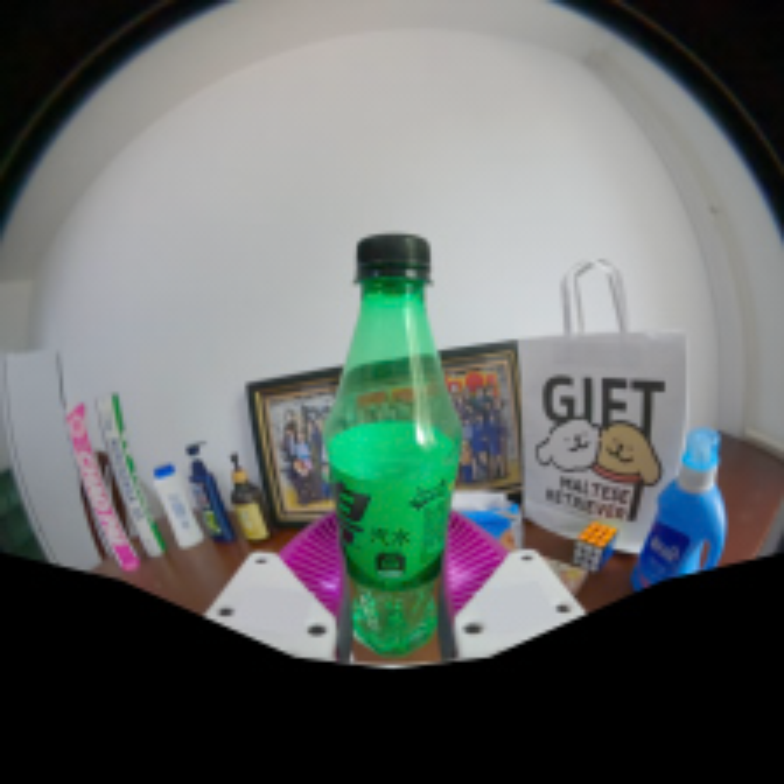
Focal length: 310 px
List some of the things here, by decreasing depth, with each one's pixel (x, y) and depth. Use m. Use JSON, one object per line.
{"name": "framed group photo", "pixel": [288, 414], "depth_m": 0.661}
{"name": "dark blue pump bottle", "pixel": [204, 488], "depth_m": 0.558}
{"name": "white bottle", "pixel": [169, 491], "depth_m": 0.532}
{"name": "white gift bag", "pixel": [603, 418], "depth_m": 0.374}
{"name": "rubik's cube", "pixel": [596, 540], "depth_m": 0.335}

